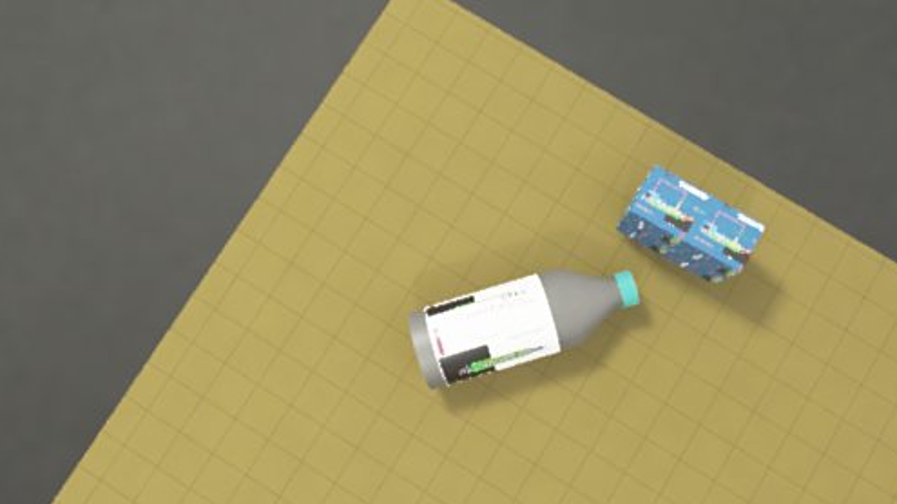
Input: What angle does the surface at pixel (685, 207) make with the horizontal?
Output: 0 degrees.
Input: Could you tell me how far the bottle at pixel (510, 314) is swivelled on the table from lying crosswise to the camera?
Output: 16 degrees.
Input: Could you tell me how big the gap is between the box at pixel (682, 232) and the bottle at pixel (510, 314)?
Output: 34 millimetres.
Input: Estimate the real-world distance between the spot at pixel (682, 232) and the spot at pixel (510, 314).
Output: 154 millimetres.
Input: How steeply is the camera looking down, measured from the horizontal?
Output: 81 degrees.
